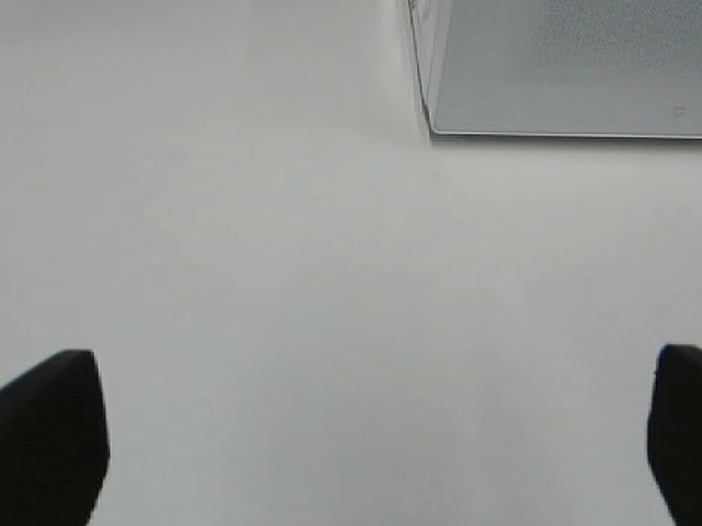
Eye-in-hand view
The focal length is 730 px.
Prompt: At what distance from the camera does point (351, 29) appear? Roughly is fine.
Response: Roughly 62 cm from the viewpoint.

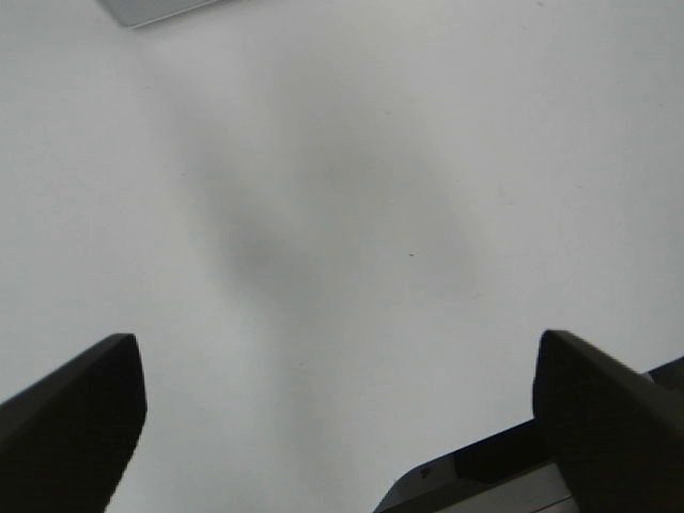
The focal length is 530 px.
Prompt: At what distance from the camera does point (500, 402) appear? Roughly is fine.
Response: Roughly 36 cm from the viewpoint.

